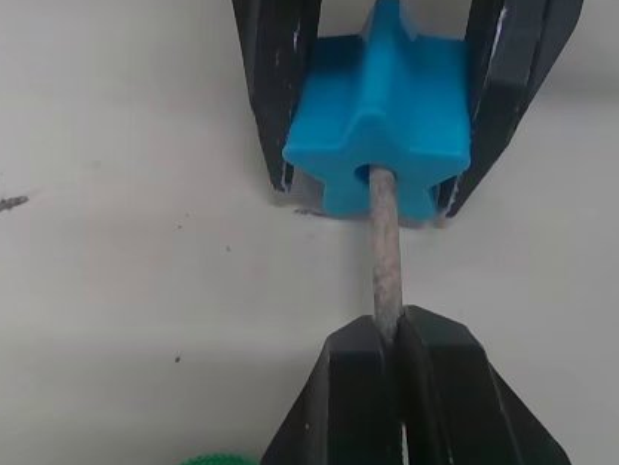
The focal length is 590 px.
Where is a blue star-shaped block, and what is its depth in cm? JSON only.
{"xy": [383, 101], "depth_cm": 9.6}
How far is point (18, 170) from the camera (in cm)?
12.8
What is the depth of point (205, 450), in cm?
10.7
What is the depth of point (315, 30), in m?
0.103
